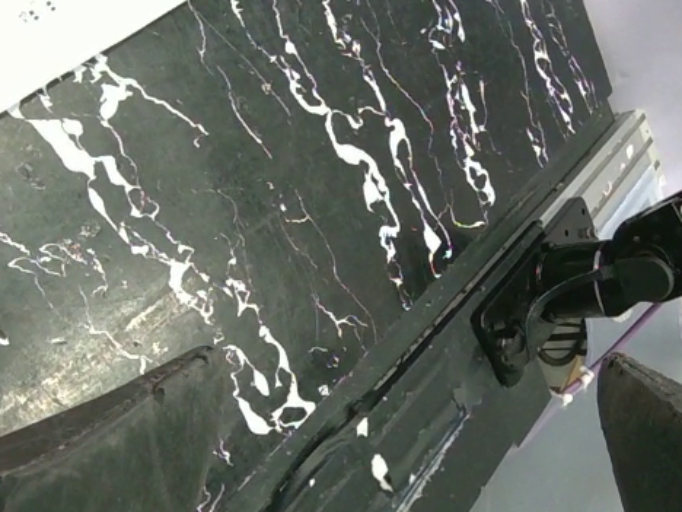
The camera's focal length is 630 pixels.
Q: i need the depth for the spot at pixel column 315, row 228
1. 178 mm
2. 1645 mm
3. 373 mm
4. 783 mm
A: 3
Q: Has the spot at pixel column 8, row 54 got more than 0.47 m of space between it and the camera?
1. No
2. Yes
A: 1
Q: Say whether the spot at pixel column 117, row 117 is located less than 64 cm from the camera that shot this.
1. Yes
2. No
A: 1
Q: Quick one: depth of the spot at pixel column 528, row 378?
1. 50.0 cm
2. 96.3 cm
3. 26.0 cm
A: 1
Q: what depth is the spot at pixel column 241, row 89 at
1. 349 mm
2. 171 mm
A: 1
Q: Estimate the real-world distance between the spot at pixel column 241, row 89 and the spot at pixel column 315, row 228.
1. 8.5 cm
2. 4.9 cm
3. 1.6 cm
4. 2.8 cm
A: 1
